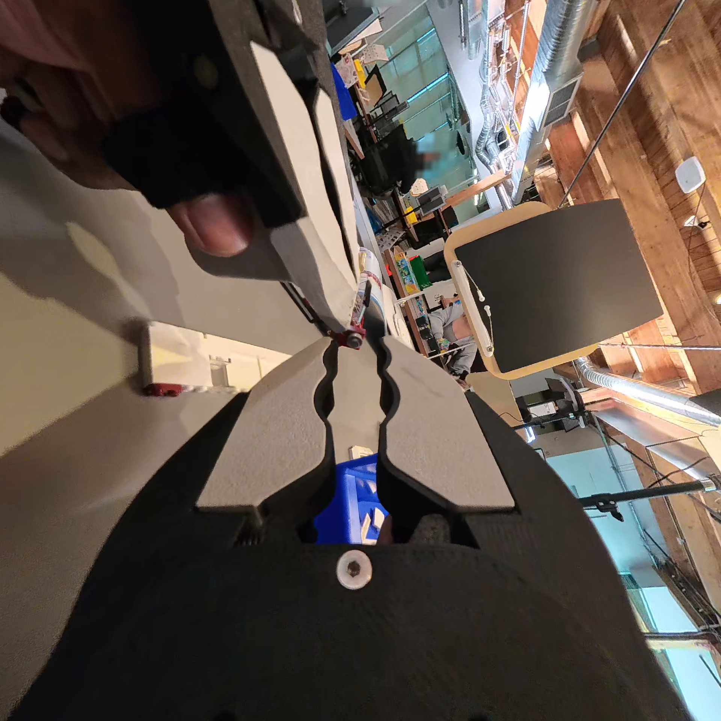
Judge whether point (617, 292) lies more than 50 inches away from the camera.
no
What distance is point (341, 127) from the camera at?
5.3 inches
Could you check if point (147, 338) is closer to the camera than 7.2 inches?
yes
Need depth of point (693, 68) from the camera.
98.2 inches
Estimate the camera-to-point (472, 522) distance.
2.4 inches
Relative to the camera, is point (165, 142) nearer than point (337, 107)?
yes
